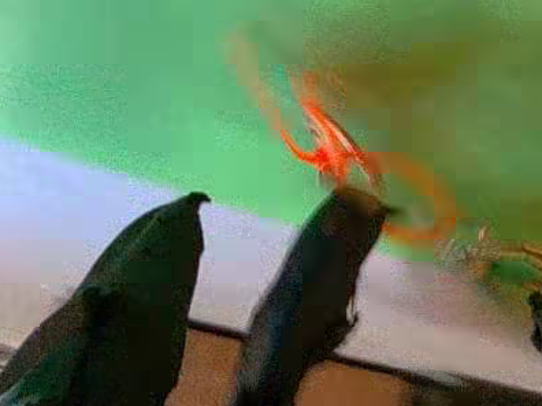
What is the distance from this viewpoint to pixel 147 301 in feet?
0.260

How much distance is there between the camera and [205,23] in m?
0.123

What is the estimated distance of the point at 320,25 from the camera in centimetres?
11.3

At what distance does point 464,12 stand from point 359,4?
0.064 ft

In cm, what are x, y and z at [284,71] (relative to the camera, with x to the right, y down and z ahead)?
(0.3, -3.1, 13.0)

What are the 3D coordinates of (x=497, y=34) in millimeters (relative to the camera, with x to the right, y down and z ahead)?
(43, -32, 103)

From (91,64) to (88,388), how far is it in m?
0.107

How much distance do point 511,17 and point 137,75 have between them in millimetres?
95

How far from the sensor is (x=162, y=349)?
0.252 feet

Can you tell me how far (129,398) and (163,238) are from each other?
28 millimetres

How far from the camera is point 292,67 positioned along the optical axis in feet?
0.417

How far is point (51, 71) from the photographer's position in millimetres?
161

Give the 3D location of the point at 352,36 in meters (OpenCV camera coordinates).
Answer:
(0.017, -0.034, 0.113)

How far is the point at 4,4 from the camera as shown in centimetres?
13.6

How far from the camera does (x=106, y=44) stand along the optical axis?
0.142 m

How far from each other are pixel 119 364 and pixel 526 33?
0.089 m

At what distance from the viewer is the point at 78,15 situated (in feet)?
0.440

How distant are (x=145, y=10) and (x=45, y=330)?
0.260 feet
